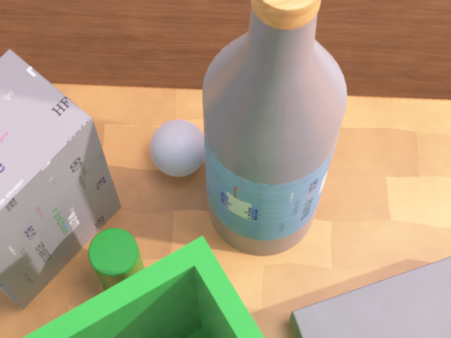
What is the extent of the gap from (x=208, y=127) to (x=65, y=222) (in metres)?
0.144

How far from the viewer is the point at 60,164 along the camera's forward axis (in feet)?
1.764

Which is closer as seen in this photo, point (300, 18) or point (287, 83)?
point (300, 18)

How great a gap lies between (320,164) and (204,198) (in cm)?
17.0

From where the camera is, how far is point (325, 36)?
1053 mm

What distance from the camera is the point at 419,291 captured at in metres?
0.632

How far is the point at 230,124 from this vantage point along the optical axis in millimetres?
488

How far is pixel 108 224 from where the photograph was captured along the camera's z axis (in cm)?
67.7

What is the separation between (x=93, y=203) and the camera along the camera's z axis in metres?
0.627

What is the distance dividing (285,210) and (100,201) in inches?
5.18

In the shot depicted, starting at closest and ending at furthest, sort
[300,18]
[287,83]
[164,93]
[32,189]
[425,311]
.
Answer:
[300,18] < [287,83] < [32,189] < [425,311] < [164,93]

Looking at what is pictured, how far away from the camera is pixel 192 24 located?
3.417 ft

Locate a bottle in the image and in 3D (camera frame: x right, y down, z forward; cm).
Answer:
(270, 128), at (2.2, -2.0, 47.8)

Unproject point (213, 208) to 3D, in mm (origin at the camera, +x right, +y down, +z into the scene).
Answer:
(-8, 26, 631)

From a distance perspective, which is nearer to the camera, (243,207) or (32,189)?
(32,189)

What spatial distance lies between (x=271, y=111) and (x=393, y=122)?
25.5cm

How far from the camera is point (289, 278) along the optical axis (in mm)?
664

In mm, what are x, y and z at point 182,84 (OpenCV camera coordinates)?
(-53, -104, 1183)

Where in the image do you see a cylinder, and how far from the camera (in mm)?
(114,256), 601 mm
